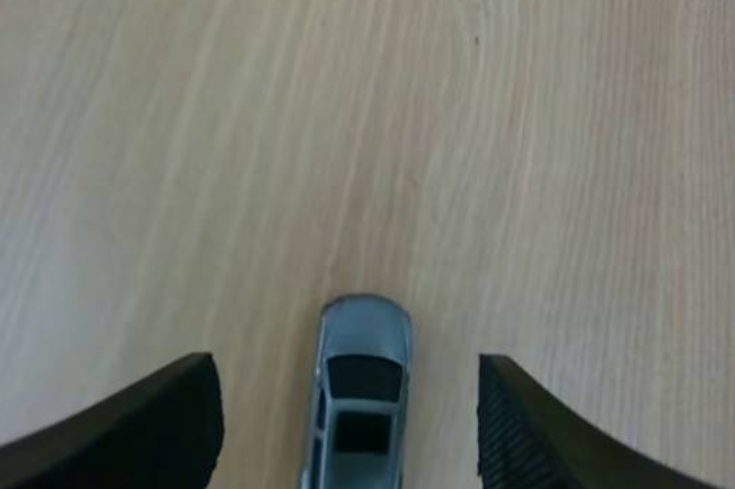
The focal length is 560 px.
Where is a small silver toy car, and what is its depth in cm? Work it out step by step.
Location: (360, 444)
Edge pixels: (309, 422), (403, 429)
Size in pixels = sqrt((403 - 309)^2 + (429 - 422)^2) = 94 px
Real size ≈ 2.4 cm
Distance from the camera = focal length * real size / size in pixels = 560 * 2.4 / 94 = 14.3 cm
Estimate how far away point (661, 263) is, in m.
0.189
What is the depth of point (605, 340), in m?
0.180
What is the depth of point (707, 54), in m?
0.210
